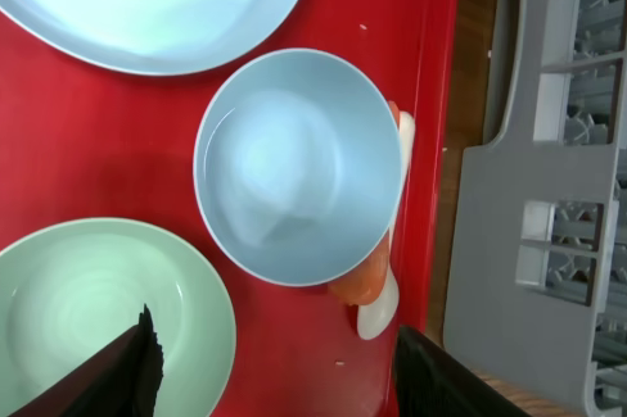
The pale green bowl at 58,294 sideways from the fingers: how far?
left by 11.0cm
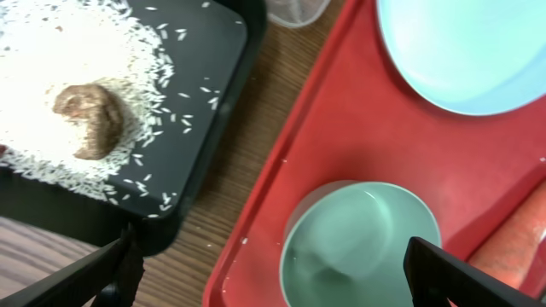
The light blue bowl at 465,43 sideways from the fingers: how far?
right by 15.6cm
